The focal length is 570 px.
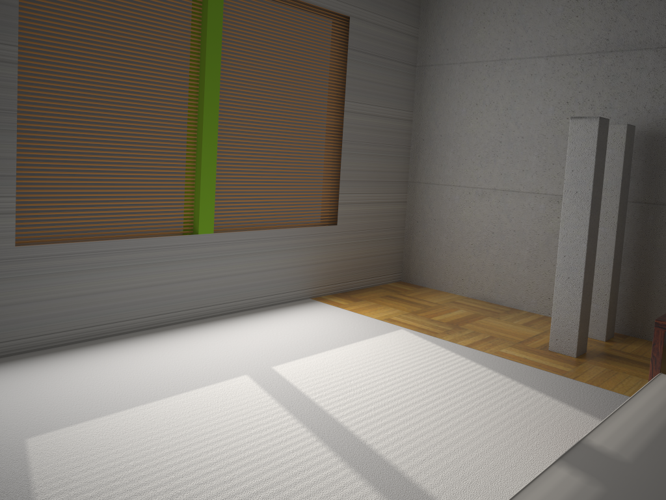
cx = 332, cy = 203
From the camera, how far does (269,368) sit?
3.52m

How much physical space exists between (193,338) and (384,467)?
194 centimetres

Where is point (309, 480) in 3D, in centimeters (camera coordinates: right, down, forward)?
(-10, 112, 233)

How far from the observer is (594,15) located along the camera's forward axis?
4.83 metres

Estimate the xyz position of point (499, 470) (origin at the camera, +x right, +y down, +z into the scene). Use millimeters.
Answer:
(724, 1155, 2496)

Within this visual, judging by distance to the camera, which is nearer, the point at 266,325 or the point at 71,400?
the point at 71,400

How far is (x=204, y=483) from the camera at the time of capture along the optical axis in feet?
7.43

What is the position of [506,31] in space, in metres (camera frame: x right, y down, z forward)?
(1.62, -1.61, 5.38)

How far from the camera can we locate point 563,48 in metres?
5.02

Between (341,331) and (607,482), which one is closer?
(607,482)

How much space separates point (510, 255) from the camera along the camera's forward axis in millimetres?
5391

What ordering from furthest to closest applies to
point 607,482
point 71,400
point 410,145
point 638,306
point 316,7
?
point 410,145 → point 316,7 → point 638,306 → point 71,400 → point 607,482

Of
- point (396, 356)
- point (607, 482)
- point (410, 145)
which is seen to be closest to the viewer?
point (607, 482)

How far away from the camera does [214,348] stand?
3.80m

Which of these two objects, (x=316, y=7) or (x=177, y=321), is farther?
(x=316, y=7)

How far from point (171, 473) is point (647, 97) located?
4327 millimetres

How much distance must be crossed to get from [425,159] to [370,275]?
133 centimetres

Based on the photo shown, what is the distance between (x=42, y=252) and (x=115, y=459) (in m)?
1.63

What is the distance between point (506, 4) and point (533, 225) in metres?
2.07

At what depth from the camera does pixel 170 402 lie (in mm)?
2961

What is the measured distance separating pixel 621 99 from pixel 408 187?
2.24 meters

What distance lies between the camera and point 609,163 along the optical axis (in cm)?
444

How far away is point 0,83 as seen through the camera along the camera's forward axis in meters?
3.27
